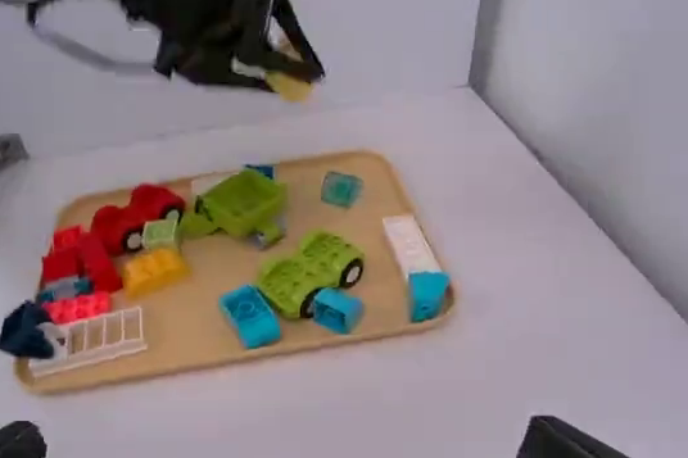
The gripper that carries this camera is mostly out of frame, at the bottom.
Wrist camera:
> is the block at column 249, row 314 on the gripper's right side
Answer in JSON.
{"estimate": false}
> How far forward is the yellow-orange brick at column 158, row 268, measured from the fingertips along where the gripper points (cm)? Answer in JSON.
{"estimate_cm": 35.0}
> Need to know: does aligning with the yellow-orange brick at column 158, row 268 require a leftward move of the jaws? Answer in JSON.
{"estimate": true}
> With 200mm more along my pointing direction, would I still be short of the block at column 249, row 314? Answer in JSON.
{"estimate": true}
